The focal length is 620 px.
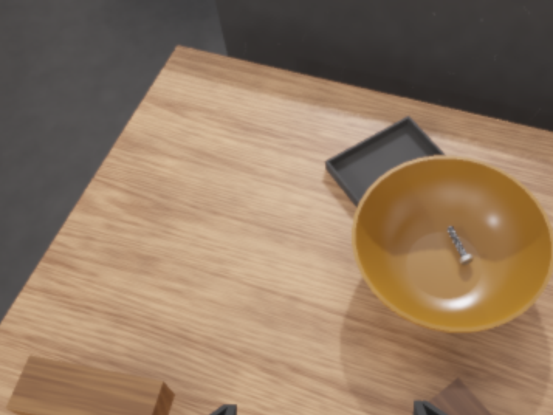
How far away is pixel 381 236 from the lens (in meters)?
0.517

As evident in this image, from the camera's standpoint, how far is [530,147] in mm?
570

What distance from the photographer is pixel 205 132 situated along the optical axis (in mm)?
618

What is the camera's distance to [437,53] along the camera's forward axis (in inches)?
27.50

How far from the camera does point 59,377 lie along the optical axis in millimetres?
461

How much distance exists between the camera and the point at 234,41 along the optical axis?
32.03 inches

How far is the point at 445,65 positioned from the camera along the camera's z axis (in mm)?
709

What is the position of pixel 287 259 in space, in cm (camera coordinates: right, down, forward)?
(1.0, 4.5, 53.3)

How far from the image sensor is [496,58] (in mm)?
671
